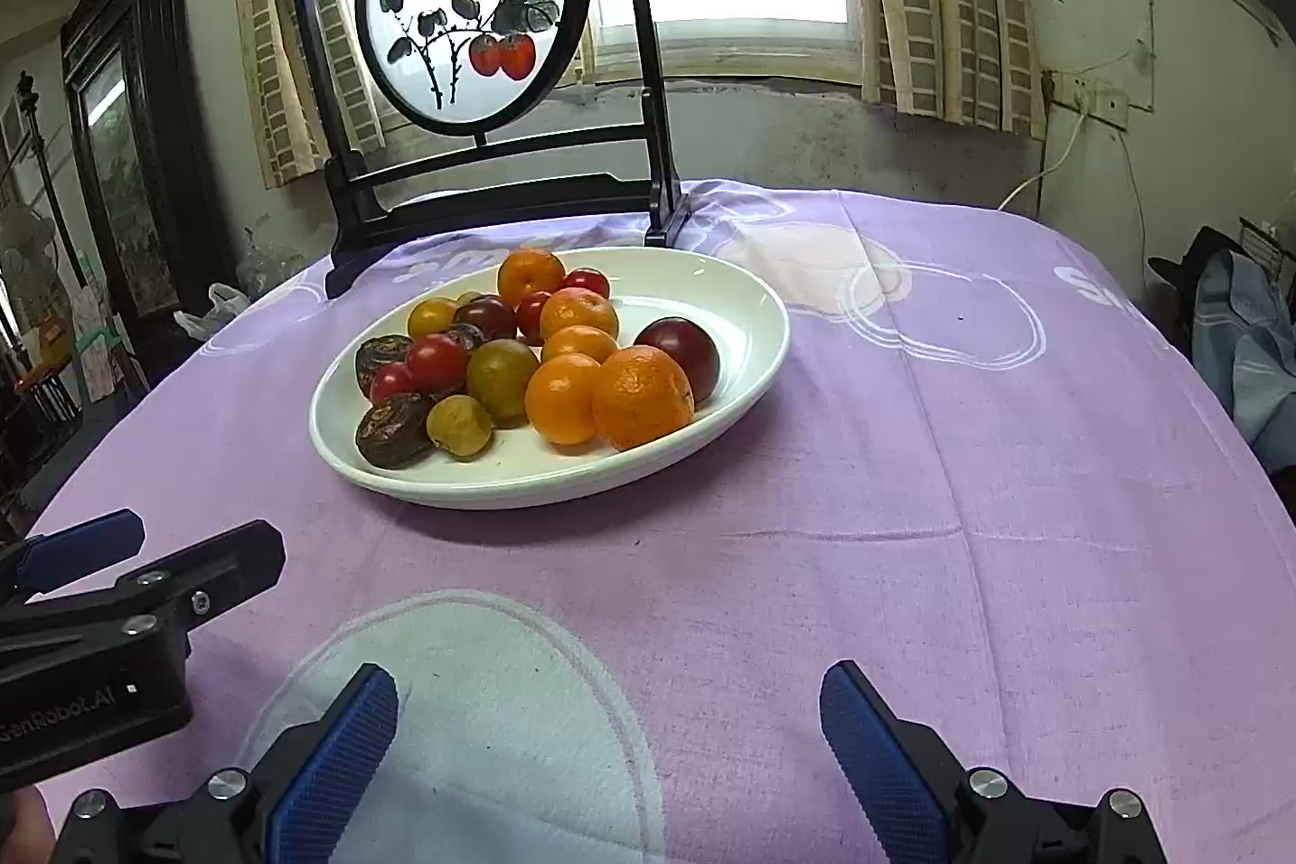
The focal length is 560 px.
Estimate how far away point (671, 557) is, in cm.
20.4
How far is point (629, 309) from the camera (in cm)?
33.5
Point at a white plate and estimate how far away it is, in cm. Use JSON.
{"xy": [750, 321], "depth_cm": 28.2}
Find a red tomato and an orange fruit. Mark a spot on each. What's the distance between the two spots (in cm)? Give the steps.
Red tomato: pixel (434, 361), depth ≈ 25.6 cm
Orange fruit: pixel (644, 394), depth ≈ 20.4 cm
Difference across the image ≈ 10.3 cm
Depth difference = 25.6 − 20.4 = 5.2 cm
Total distance = √(difference across the image² + depth difference²) = √(10.3² + 5.2²) = 11.5 cm
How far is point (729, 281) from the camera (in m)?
0.306
